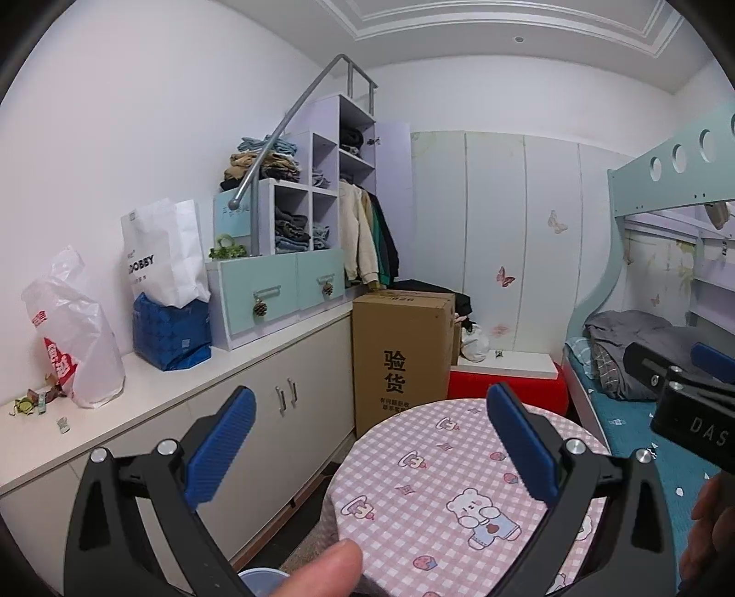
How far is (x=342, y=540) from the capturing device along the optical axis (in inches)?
11.86

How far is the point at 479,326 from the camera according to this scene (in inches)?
67.66

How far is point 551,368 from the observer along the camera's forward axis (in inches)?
56.15

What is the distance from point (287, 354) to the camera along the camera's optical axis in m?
0.962

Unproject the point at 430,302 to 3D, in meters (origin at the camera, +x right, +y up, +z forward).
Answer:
(0.272, 0.018, 1.247)

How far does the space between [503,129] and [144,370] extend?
7.312 ft

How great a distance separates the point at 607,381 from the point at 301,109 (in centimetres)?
218.0

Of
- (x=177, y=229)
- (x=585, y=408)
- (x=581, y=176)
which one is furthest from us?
(x=581, y=176)

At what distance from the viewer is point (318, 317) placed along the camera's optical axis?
1.256 meters

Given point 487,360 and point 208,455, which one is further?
point 487,360

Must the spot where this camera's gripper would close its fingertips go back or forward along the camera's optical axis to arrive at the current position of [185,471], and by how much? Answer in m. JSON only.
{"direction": "back", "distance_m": 0.073}

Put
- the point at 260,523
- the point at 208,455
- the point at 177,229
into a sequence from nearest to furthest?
the point at 208,455
the point at 177,229
the point at 260,523

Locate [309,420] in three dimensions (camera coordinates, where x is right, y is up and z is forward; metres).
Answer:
(-0.252, -0.477, 1.105)

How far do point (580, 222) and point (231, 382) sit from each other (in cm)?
200.5

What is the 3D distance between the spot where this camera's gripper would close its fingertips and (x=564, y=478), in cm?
9.5

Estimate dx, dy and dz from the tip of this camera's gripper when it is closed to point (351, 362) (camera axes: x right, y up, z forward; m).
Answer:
(-0.094, -0.247, 1.285)

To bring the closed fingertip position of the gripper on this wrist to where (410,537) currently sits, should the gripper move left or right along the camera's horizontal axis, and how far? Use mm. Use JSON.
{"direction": "right", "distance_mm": 60}

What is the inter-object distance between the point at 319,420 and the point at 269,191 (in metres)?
0.970

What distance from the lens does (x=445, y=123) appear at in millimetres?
1580

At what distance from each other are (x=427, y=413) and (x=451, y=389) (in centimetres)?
98.8

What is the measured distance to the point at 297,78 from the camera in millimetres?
1357

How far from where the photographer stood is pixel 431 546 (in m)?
0.288

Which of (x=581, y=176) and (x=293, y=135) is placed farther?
(x=581, y=176)

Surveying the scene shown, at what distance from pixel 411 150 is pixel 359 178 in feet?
1.345

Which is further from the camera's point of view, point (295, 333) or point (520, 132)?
point (520, 132)

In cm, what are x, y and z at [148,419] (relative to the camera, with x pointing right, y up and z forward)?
(-51.4, -26.2, 46.6)

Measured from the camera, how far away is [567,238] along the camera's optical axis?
1.439 metres
